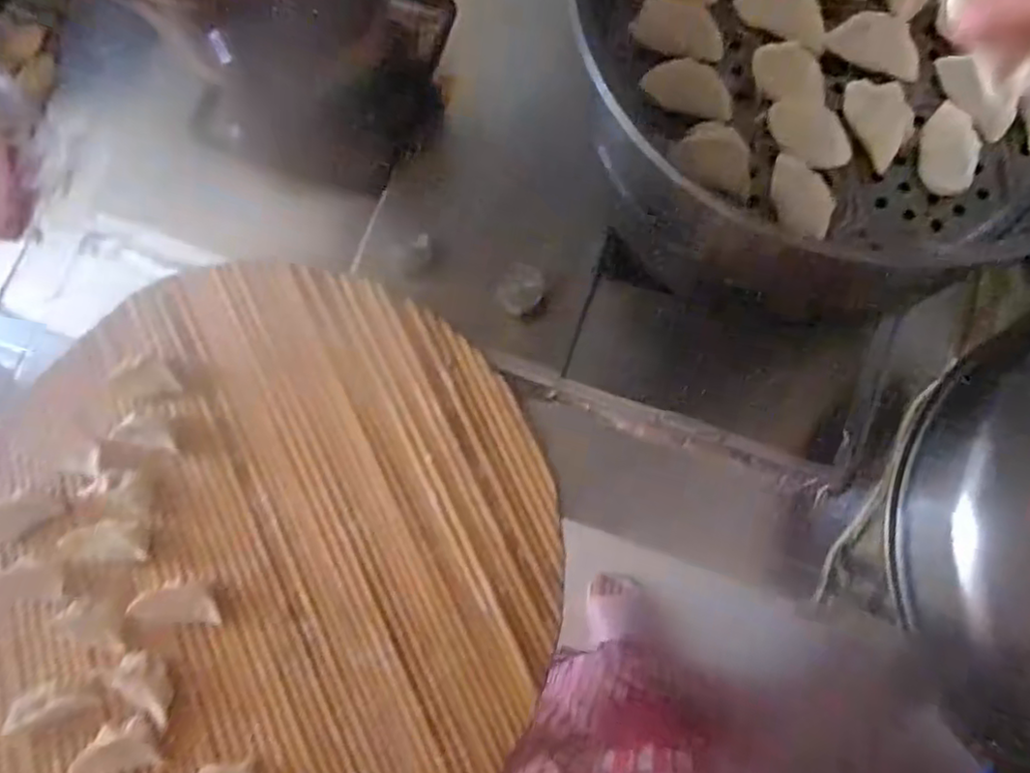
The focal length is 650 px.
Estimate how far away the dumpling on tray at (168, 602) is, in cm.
50.5
